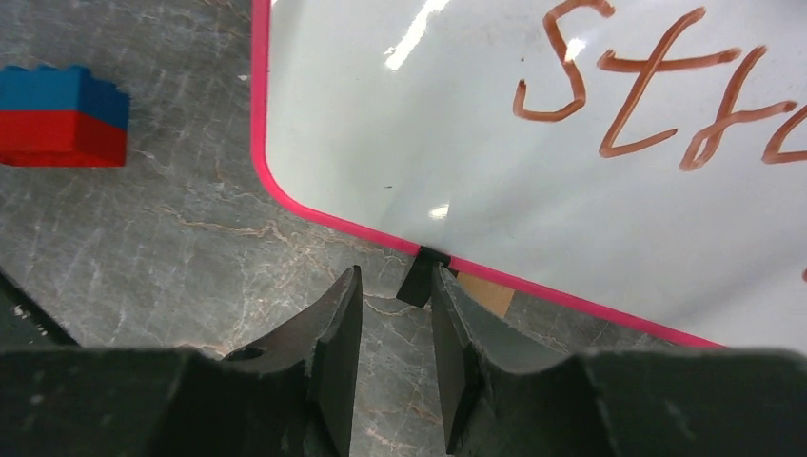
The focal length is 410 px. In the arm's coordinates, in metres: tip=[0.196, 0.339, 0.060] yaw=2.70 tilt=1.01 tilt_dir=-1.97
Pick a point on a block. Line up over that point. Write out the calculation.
Block: at (62, 114)
Spot straight below the gripper: (402, 276)
Error right in the picture ≈ -0.154 m
Error up in the picture ≈ 0.072 m
Picture right, in the arm's axes = (cos(yaw), sin(yaw)) = (cos(2.70), sin(2.70)) = (-0.904, 0.427)
Picture up, in the arm's axes = (-sin(yaw), cos(yaw)) = (-0.427, -0.904)
Move = error right × picture right + error up × picture up = -0.154 × (-0.904, 0.427) + 0.072 × (-0.427, -0.904) = (0.108, -0.131) m
New position = tip + move = (0.196, 0.339) + (0.108, -0.131) = (0.304, 0.208) m
Length of the move = √(0.108² + (-0.131)²) = 0.170 m
Lined up before the move (within 0.02 m)? 0.170 ≥ 0.02, so no
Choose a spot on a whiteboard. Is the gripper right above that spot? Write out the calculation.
Whiteboard: at (533, 209)
Spot straight below the gripper: (402, 276)
Error right in the picture ≈ 0.048 m
Error up in the picture ≈ 0.023 m
Picture right, in the arm's axes = (cos(yaw), sin(yaw)) = (cos(2.70), sin(2.70)) = (-0.904, 0.427)
Picture up, in the arm's axes = (-sin(yaw), cos(yaw)) = (-0.427, -0.904)
Move = error right × picture right + error up × picture up = 0.048 × (-0.904, 0.427) + 0.023 × (-0.427, -0.904) = (-0.053, 0.000) m
New position = tip + move = (0.196, 0.339) + (-0.053, 0.000) = (0.143, 0.339) m
Length of the move = √((-0.053)² + 0.000²) = 0.053 m
Lined up (within 0.02 m)? 0.053 ≥ 0.02, so no
